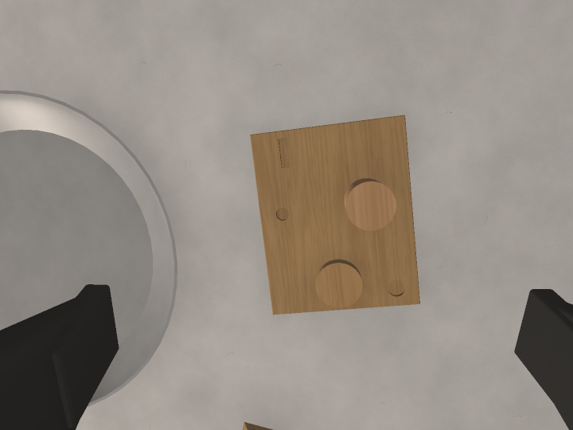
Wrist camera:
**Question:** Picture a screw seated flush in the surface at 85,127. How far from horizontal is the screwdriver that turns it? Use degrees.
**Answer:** 53 degrees.

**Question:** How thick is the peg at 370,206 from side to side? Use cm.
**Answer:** 3 cm.

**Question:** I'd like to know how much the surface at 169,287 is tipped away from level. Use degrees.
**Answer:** 41 degrees.

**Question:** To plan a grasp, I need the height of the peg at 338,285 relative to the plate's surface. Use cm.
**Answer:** 1 cm.

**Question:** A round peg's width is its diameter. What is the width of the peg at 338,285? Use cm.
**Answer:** 3 cm.

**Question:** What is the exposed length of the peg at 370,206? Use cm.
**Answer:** 4 cm.

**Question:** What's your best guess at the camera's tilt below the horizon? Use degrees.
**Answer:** 80 degrees.

